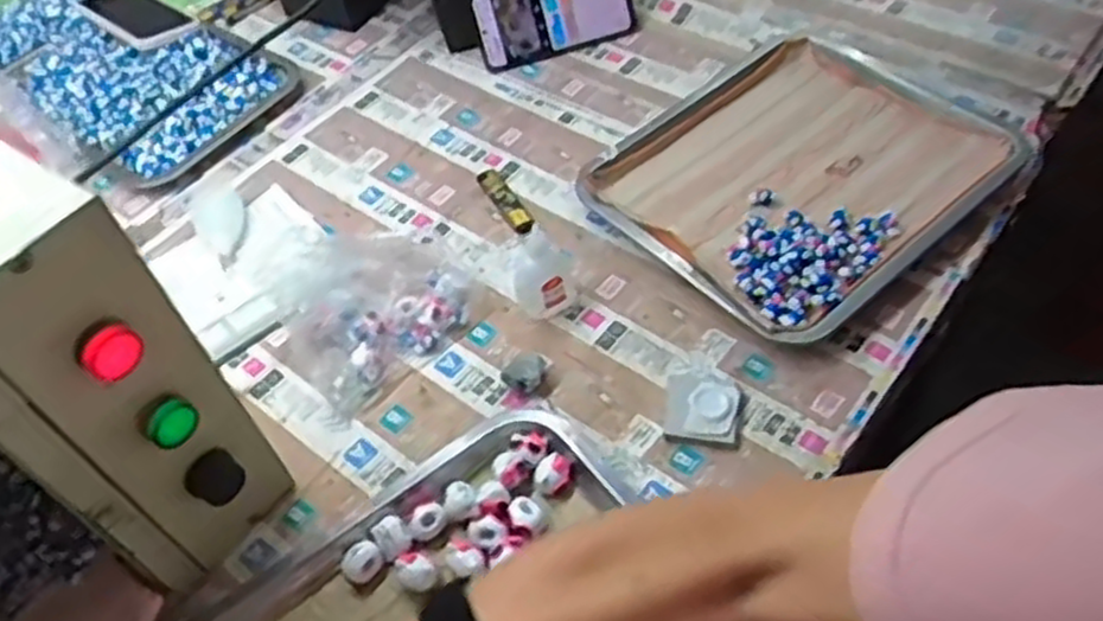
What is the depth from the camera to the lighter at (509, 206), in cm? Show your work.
Opposite edges: (483, 171), (529, 232)
Physical size across the view ≈ 6.7 cm
Apparent size = √((529 - 483)² + (232 - 171)²) = 76 px
Focal length ≈ 870 px
Depth = focal length · physical size / apparent size = 870 · 6.7 / 76 = 76.7 cm
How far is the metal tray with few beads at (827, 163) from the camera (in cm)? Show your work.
Opposite edges: (576, 191), (1031, 146)
Physical size across the view ≈ 39.4 cm
Apparent size = √((1031 - 576)² + (191 - 146)²) = 457 px
Depth = focal length · physical size / apparent size = 870 · 39.4 / 457 = 75.0 cm
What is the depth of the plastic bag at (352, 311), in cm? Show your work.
Opposite edges: (308, 380), (460, 266)
Physical size across the view ≈ 14.8 cm
Apparent size = √((460 - 308)² + (380 - 266)²) = 190 px
Depth = focal length · physical size / apparent size = 870 · 14.8 / 190 = 67.8 cm
